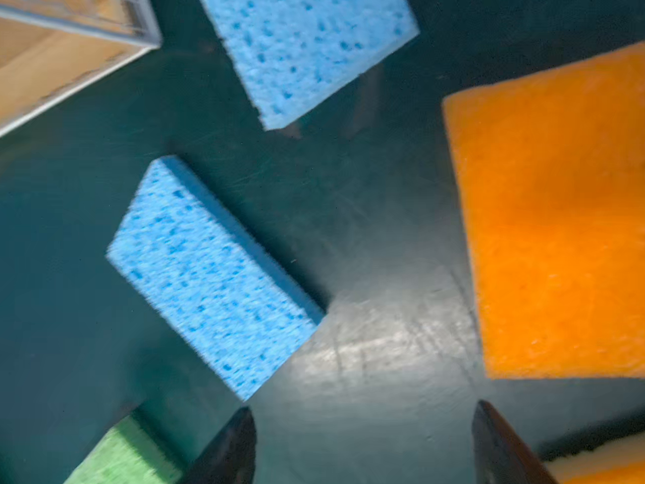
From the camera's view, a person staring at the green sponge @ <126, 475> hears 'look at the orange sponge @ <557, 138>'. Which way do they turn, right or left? right
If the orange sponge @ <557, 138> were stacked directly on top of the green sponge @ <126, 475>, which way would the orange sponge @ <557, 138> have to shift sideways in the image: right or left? left
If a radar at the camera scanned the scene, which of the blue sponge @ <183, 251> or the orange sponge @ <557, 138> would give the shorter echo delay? the orange sponge
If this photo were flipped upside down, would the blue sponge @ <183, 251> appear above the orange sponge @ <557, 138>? yes
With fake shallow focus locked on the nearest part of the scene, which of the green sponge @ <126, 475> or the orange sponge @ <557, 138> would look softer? the green sponge
